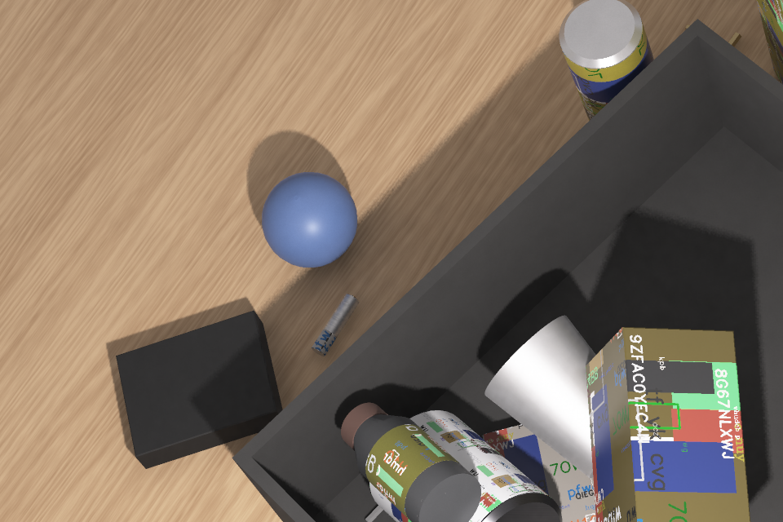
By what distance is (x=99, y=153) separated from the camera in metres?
1.881

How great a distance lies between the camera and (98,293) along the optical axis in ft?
6.001

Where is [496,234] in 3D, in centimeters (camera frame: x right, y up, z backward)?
(6.5, 1.6, -164.2)

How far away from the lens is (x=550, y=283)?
173.1 centimetres

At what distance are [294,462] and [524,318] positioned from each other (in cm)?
19.2

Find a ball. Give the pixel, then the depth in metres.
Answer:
(309, 219), 1.743 metres

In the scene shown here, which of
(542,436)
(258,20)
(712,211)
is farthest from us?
(258,20)

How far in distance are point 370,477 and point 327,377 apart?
0.234 feet

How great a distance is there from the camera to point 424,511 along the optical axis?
1.549m

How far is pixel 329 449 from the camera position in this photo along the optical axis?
1.667m

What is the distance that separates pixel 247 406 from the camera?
5.690 ft

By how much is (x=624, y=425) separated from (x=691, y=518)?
67 mm

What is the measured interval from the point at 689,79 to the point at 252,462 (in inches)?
14.63

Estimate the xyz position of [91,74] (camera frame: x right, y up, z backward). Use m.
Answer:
(-0.216, 0.134, -1.914)

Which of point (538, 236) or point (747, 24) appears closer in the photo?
point (538, 236)

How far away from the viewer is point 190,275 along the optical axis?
1.817 m

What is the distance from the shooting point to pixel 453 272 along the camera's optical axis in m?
1.635

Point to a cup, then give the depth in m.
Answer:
(550, 391), 1.611 m

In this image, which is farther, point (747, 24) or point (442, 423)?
point (747, 24)
